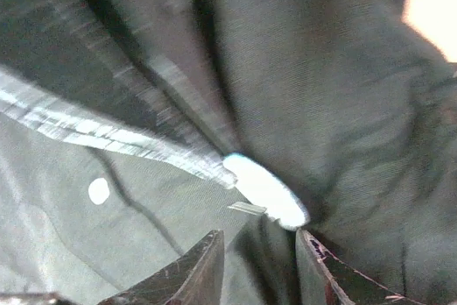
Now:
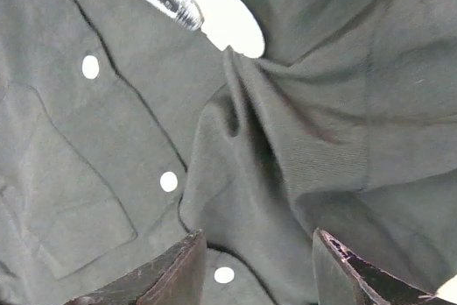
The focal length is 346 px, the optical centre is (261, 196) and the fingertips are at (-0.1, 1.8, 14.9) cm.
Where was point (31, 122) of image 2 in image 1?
[44, 236]
